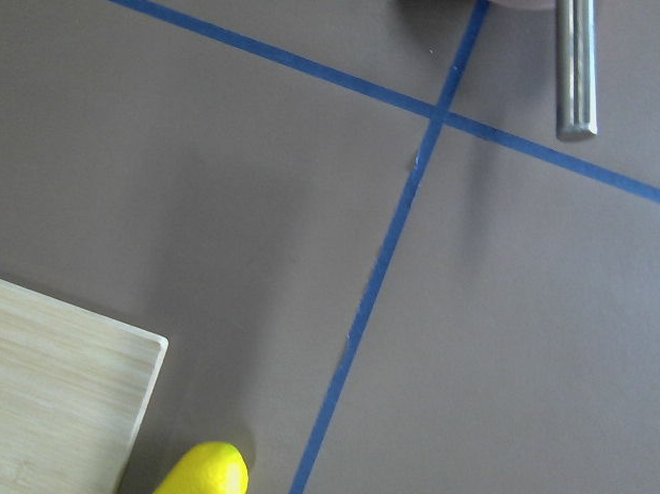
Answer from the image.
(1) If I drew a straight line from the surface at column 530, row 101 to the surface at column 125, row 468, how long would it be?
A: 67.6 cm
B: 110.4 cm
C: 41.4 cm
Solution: C
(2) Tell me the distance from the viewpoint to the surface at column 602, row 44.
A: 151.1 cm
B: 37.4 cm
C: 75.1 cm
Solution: B
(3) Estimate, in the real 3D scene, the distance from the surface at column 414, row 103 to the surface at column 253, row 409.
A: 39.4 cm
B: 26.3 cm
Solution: B
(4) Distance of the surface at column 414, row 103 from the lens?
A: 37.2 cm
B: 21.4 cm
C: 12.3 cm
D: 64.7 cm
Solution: A
